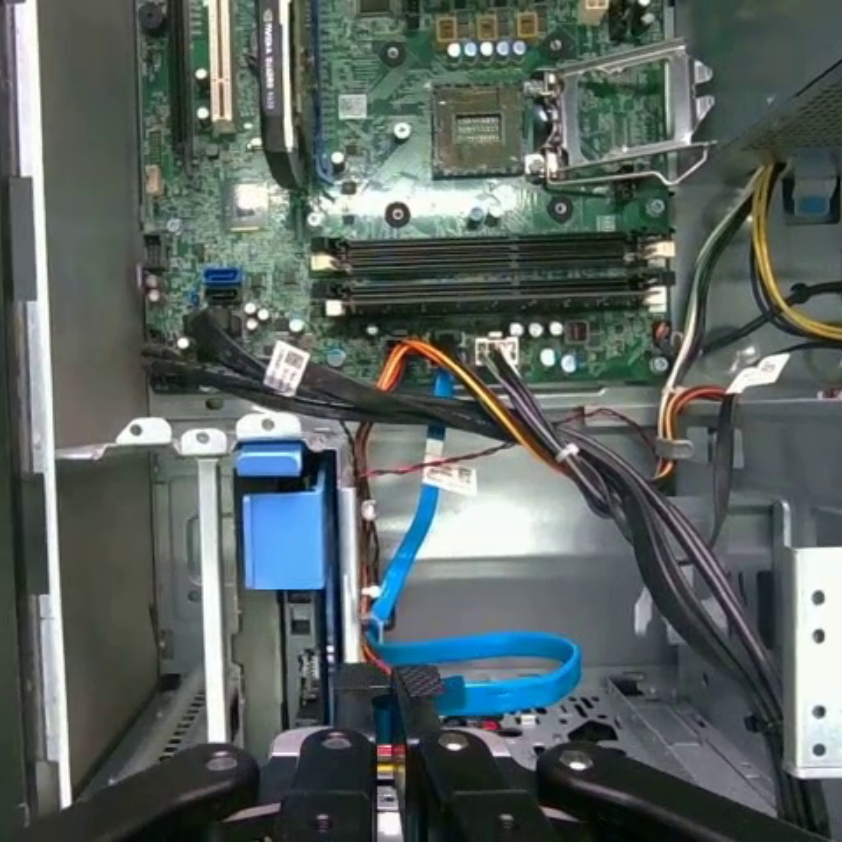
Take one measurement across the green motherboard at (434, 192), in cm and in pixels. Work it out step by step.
Physical size ≈ 24.3 cm
Edge pixels: (144, 192), (667, 192)
Apparent size = 667 − 144 = 523 px
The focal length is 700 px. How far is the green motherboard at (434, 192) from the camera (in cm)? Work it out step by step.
Depth = focal length × physical size / apparent size = 700 × 24.3 / 523 = 32.5 cm
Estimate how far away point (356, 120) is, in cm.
32.5
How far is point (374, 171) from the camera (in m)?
0.325
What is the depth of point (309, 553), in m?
0.189
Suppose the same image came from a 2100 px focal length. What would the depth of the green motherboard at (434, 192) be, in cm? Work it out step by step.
Depth = focal length × physical size / apparent size = 2100 × 24.3 / 523 = 97.6 cm
